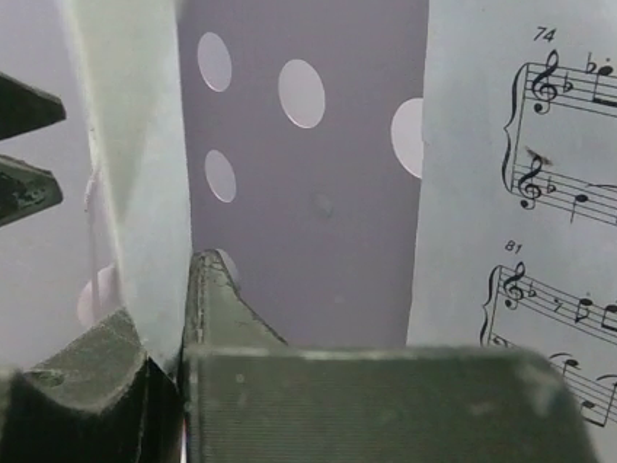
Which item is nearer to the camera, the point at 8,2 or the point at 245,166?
the point at 245,166

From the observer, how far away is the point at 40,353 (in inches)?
31.97

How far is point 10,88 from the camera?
12.03 inches

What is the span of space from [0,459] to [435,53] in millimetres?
124

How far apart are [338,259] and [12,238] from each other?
0.619 m

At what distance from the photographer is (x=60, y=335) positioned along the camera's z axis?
2.693ft

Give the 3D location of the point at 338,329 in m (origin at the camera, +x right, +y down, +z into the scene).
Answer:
(0.009, 0.033, 0.219)

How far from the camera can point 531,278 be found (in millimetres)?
141

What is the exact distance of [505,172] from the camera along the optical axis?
136 millimetres

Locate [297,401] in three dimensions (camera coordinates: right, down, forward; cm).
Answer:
(-0.1, 0.9, 3.3)

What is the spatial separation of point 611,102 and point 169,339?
0.085 m

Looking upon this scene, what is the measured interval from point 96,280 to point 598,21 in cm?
78.0

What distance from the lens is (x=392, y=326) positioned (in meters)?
0.198

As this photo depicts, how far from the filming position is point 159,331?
92mm

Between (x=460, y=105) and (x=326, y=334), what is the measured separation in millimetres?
113

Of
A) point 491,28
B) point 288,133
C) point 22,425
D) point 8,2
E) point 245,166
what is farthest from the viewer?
point 8,2

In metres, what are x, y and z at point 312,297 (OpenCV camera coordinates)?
(0.000, 0.023, 0.224)

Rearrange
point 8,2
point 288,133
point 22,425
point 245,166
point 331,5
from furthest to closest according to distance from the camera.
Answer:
point 8,2
point 245,166
point 288,133
point 331,5
point 22,425

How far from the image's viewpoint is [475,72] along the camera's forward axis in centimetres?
13.2

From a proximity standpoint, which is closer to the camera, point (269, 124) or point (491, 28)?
point (491, 28)

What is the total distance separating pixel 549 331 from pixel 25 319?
758 millimetres

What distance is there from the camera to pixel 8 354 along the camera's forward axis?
780 millimetres

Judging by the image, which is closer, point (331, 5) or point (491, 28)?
point (491, 28)
